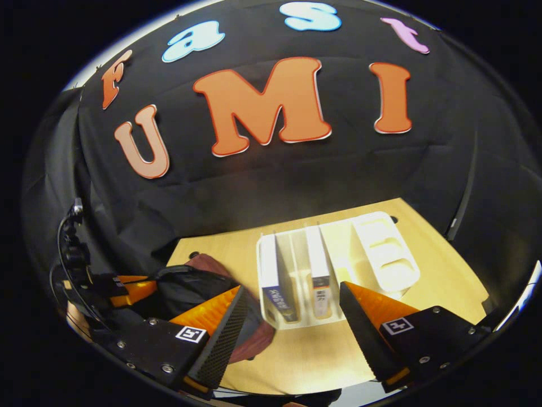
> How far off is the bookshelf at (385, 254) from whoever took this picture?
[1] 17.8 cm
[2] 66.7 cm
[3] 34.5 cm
3
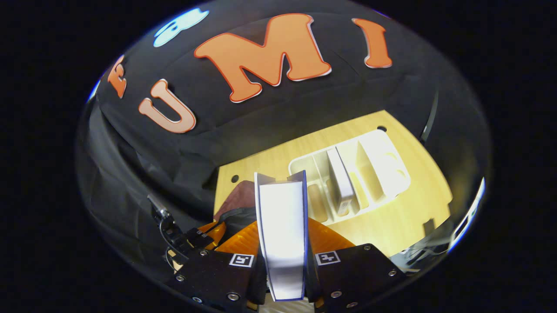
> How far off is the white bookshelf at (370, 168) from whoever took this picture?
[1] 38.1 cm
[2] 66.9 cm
1
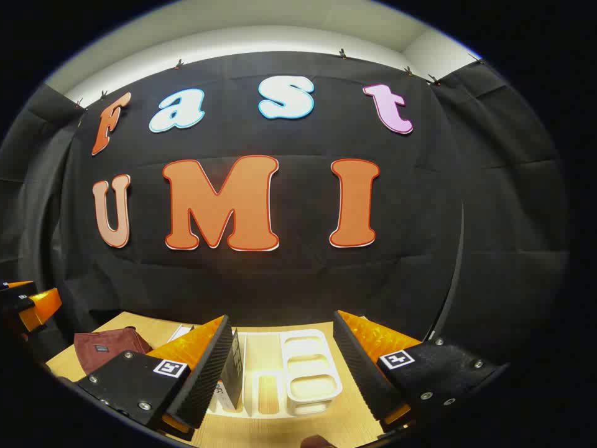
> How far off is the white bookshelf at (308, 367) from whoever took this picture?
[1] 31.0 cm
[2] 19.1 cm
1
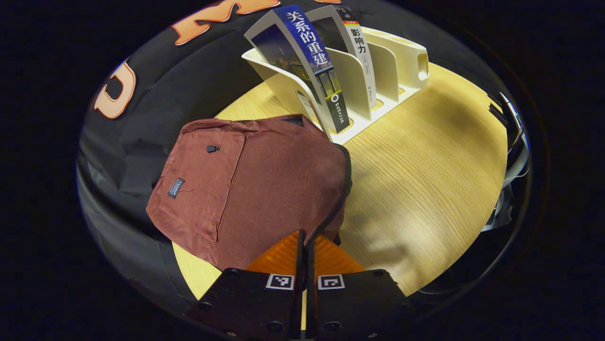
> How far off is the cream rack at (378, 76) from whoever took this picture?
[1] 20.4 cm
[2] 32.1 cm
1
